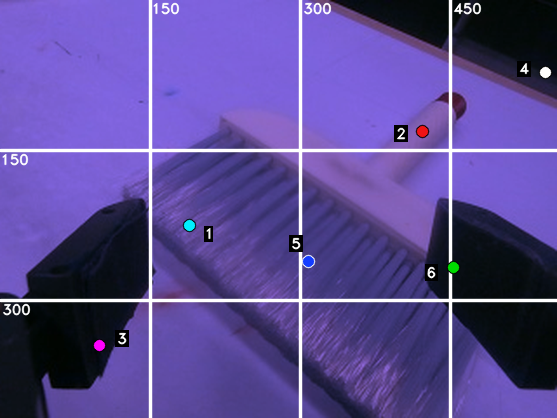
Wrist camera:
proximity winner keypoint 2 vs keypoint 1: Keypoint 1
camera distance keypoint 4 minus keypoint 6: 1.319m
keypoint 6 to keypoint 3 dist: 0.078m
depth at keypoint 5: 0.156m
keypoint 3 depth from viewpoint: 0.069m
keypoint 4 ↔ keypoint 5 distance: 1.656m
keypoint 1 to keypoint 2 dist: 0.163m
